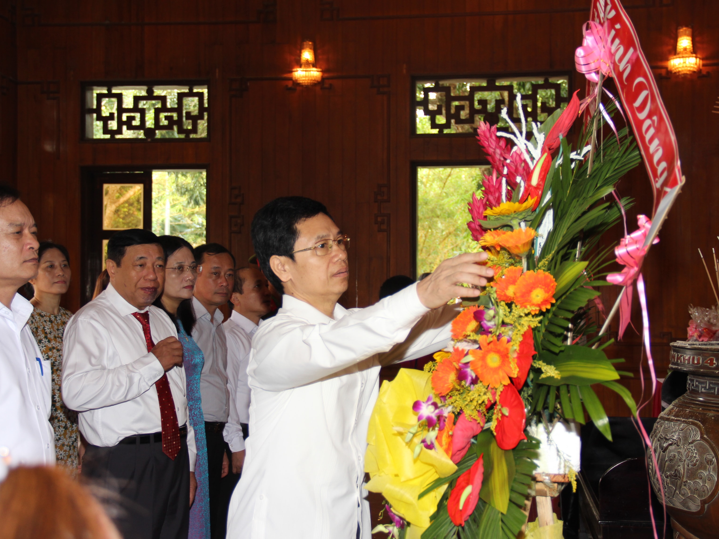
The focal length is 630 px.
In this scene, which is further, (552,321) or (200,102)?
(200,102)

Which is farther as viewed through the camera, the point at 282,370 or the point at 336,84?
the point at 336,84

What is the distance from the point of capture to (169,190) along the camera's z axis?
201 inches

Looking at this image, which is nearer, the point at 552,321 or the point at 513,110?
the point at 552,321

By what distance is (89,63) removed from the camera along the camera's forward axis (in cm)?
507

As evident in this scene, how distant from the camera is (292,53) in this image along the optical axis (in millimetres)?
4935

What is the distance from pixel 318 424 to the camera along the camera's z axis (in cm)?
130

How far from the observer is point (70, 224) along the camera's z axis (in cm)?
505

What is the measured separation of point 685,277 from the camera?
182 inches

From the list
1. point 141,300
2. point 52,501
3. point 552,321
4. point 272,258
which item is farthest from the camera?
point 141,300

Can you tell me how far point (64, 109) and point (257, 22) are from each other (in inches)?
67.2

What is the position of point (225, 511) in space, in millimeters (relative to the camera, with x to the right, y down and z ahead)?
(-663, 1204, 3108)

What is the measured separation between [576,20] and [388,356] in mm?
4129

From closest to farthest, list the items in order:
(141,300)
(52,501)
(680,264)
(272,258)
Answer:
(52,501)
(272,258)
(141,300)
(680,264)

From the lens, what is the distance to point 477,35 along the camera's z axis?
4812 millimetres

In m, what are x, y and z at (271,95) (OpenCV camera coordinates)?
(-0.70, -1.38, 4.97)

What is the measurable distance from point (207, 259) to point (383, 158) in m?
2.01

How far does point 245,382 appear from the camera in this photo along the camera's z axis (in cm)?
314

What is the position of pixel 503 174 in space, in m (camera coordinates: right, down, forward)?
(0.25, -0.17, 1.11)

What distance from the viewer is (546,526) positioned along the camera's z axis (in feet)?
3.43

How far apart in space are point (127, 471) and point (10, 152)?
384cm

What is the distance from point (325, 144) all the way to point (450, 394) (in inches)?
163

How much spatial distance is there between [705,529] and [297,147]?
14.0 ft
